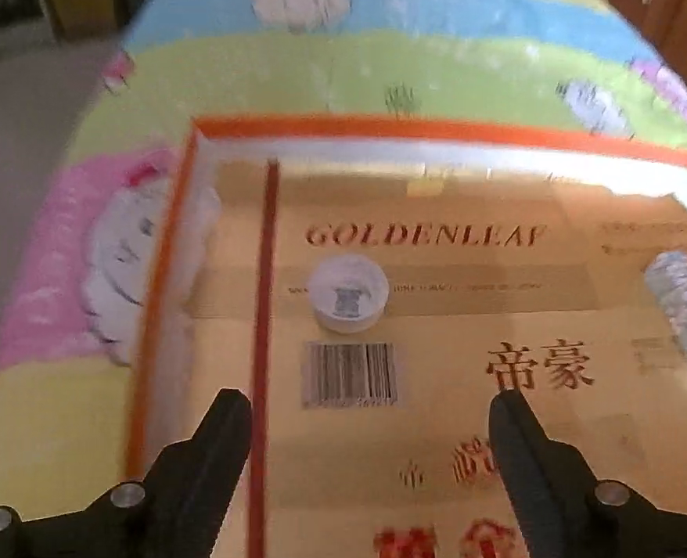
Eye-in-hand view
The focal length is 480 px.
Estimate the camera's range to the white cap near x=348, y=295. Report lengths in cm. Just the number.
18.9

what is distance of pixel x=88, y=25 to the camera
Report lengths in cm. Just the number.
127.0

Check whether the distance from the camera to pixel x=560, y=501 is below 4 cm.
No

Which one is deeper in the image, pixel x=38, y=432 or pixel x=85, y=256?
pixel x=85, y=256

